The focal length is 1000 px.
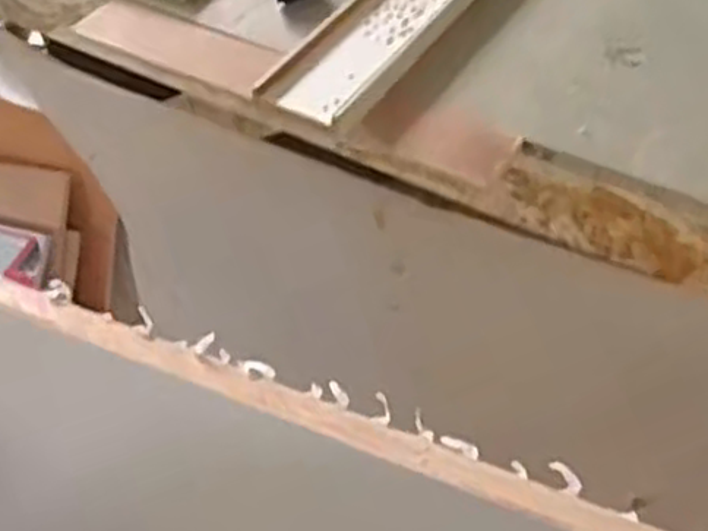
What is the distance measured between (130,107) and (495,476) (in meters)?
1.080

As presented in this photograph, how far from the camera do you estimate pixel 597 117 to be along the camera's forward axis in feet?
3.392

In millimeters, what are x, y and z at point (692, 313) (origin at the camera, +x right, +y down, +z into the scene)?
(468, 61, 1410)

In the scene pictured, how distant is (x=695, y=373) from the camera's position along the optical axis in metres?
1.420

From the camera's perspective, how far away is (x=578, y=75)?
109.5 centimetres

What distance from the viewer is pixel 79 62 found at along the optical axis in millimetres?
1355

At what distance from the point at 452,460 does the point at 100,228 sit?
1295 millimetres

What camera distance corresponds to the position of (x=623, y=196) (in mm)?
1029

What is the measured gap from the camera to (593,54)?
1.129 m

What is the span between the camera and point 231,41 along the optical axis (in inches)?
45.85

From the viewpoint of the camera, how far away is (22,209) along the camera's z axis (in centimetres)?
154.9

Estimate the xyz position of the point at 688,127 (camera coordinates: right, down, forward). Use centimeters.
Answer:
(33.9, -14.2, 101.0)

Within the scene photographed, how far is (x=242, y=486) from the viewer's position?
1.314 feet

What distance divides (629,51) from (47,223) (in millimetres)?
920

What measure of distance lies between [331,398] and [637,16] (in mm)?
950

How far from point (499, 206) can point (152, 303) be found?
21.79 inches

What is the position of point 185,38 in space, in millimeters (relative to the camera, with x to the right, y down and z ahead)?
(-203, -274, 1169)
